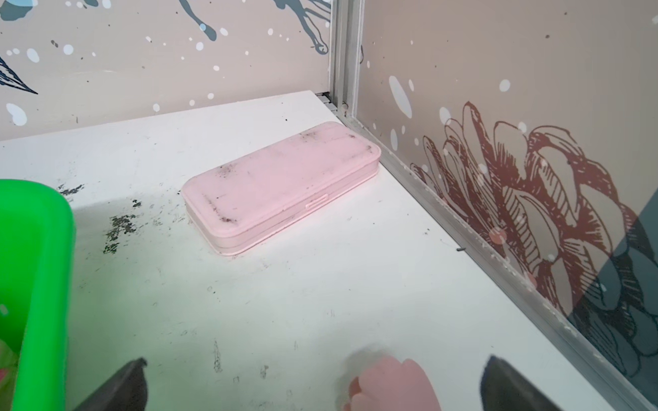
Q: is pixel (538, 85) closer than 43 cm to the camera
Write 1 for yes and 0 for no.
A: 1
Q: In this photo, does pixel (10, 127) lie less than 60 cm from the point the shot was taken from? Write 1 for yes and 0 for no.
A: 1
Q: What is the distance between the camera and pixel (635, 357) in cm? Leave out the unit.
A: 27.3
